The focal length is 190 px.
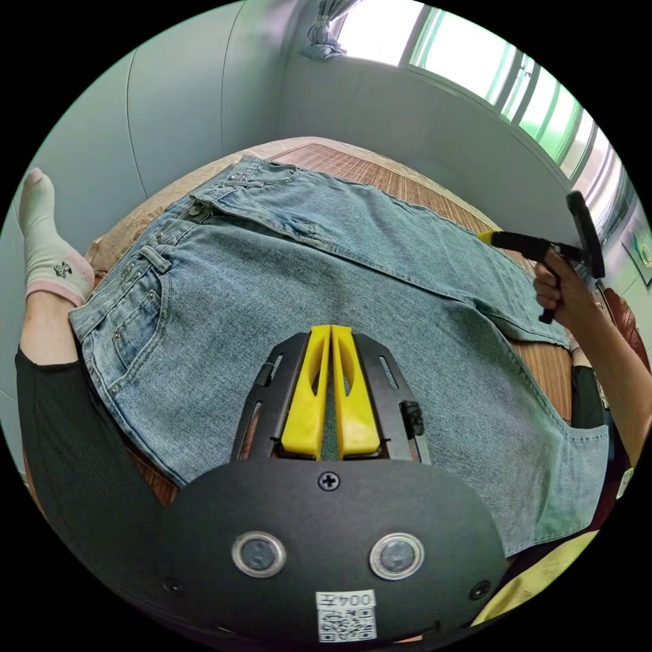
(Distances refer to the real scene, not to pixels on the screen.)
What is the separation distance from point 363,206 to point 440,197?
44.5 cm

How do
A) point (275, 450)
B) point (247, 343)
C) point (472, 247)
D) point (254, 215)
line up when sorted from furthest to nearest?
point (472, 247), point (254, 215), point (247, 343), point (275, 450)

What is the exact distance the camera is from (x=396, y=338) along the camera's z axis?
0.18m

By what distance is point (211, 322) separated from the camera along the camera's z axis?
154 mm

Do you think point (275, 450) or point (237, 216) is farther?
point (237, 216)

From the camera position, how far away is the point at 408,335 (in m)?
0.19

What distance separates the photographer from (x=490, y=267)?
34.3 centimetres

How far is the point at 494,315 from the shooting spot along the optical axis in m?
0.23

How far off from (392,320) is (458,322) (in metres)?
0.10

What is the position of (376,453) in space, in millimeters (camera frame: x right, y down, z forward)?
(18, 45, 61)

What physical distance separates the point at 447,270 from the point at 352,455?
0.33 m

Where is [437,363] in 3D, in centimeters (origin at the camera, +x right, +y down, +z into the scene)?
(11.5, 3.4, 18.1)

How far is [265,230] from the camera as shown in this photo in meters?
0.21

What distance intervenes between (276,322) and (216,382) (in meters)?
0.07

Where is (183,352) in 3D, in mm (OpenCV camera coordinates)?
(-127, 19, 140)

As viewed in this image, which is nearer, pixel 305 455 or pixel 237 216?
pixel 305 455

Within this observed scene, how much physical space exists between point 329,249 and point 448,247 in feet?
0.89

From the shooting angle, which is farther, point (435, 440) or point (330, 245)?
point (330, 245)

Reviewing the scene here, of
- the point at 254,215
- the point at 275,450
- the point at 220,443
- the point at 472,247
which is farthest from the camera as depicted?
the point at 472,247

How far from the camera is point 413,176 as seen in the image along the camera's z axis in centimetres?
54.0

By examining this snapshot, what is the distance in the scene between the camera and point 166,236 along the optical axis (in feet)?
0.57

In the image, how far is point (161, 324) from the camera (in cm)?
14.2

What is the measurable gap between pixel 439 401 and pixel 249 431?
173 millimetres
